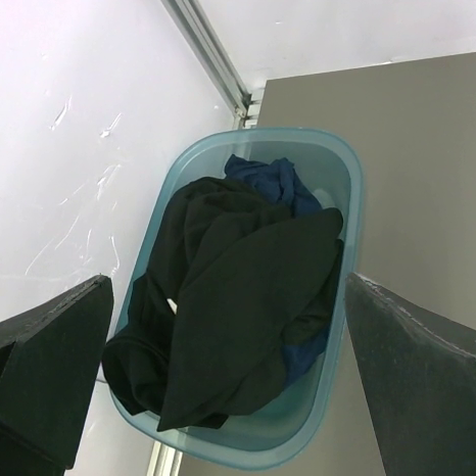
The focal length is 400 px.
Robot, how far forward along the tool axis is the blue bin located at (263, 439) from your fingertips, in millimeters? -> 13
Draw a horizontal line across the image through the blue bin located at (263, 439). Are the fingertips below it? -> no
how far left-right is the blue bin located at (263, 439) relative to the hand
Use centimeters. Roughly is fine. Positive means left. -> -4
